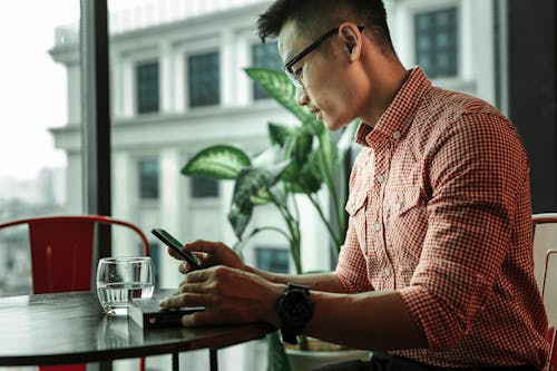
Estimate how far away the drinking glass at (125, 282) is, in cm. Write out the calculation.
Opposite edges: (125, 256), (125, 315)
Real span: about 11.6 cm
Span in pixels = 315 - 256 = 59 px
Focal length: about 690 px
Distance from the camera = focal length * real span / span in pixels = 690 * 11.6 / 59 = 135.7 cm
